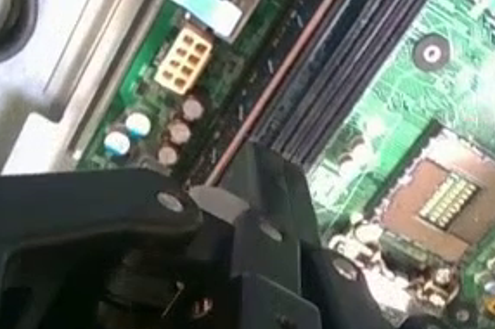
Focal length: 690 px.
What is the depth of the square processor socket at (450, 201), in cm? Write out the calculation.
Physical size: about 4.0 cm
Edge pixels: (420, 246), (483, 154)
Apparent size = sqrt((483 - 420)^2 + (246 - 154)^2) = 112 px
Distance from the camera = focal length * physical size / apparent size = 690 * 4.0 / 112 = 24.6 cm
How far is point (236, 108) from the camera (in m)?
0.207
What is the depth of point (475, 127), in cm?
23.0
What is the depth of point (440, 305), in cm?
25.8
